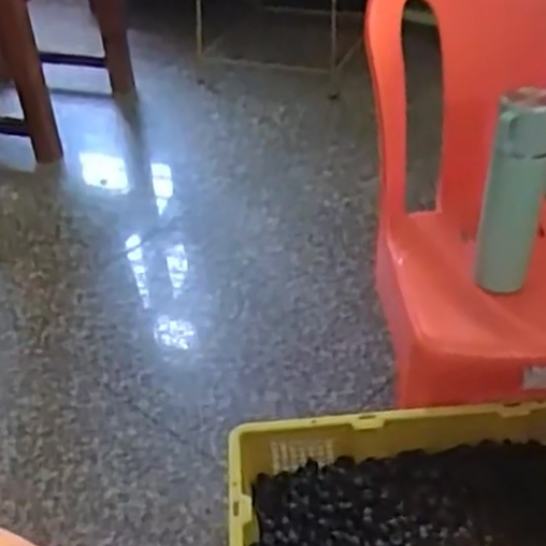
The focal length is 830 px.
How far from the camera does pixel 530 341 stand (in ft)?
3.06

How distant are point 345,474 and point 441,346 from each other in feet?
0.58

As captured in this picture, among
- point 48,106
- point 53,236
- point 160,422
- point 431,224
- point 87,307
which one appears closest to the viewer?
point 431,224

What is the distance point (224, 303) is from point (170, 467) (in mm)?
347

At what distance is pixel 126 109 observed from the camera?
1.95m

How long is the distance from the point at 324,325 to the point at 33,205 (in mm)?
731

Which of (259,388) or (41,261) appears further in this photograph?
(41,261)

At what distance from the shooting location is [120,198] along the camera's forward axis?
175.6 centimetres

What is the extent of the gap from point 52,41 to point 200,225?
113.0 cm

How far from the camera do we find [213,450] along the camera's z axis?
120.2cm

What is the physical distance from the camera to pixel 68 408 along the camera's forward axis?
1297 mm

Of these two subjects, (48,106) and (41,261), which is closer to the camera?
(41,261)

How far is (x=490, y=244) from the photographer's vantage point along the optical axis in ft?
3.14

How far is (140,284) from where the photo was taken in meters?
1.53

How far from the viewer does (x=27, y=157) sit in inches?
74.29

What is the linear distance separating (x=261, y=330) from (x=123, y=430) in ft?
0.98

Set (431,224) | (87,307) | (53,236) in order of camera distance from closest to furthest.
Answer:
(431,224) → (87,307) → (53,236)

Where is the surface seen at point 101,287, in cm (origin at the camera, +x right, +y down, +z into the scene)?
(-31.8, 2.7, 154.3)

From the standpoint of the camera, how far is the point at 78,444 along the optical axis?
1.24 metres

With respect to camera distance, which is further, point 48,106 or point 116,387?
point 48,106

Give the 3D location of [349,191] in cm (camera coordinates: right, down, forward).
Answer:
(15.9, -16.8, 173.0)

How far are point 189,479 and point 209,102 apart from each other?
1.12 metres

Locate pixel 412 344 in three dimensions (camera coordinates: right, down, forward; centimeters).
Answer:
(15.2, 7.8, 90.7)
